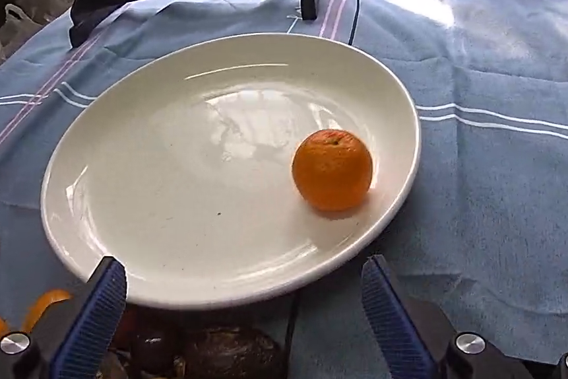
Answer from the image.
The physical width of the fruit at (x=332, y=168) comes out to 4.5 cm.
Of the fruit at (x=332, y=168) and the white oval plate at (x=171, y=176), the one in front from the camera's view is the fruit.
